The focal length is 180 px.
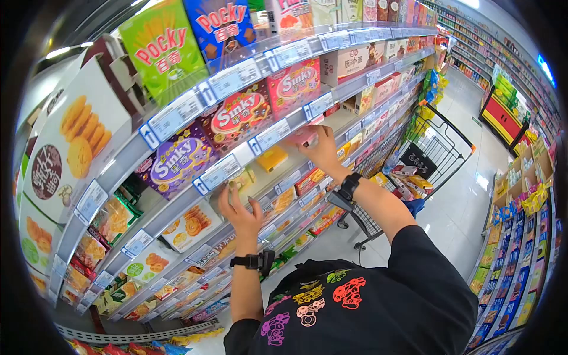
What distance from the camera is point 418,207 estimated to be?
66.6cm

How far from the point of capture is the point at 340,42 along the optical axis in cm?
29.6

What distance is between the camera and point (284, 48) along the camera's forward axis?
24.6 centimetres

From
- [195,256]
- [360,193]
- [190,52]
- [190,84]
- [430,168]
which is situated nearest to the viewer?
[190,52]

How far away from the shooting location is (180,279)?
0.506m

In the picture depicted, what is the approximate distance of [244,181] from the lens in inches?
19.82

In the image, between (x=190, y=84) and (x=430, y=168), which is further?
(x=430, y=168)

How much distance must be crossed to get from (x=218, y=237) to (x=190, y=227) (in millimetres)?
93

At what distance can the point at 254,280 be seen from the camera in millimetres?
372

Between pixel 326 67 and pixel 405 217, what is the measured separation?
0.401 meters

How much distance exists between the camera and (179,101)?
0.635 ft

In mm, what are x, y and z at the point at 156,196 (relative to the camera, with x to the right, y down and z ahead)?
(-297, 43, 323)

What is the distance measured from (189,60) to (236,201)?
0.280 metres

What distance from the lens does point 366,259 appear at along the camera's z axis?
4.057 ft

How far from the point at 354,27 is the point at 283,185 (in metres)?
0.474

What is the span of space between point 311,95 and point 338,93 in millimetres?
83

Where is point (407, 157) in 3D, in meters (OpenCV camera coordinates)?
(0.790, -0.129, 1.052)

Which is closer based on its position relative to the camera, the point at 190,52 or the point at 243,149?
the point at 190,52

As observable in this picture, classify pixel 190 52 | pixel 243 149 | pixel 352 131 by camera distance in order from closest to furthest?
pixel 190 52
pixel 243 149
pixel 352 131

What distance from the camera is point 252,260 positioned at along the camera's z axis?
391 millimetres

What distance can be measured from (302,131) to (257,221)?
0.930 feet

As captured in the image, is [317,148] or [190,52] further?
[317,148]

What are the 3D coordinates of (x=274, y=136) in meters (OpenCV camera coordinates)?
(-0.033, -0.082, 0.366)
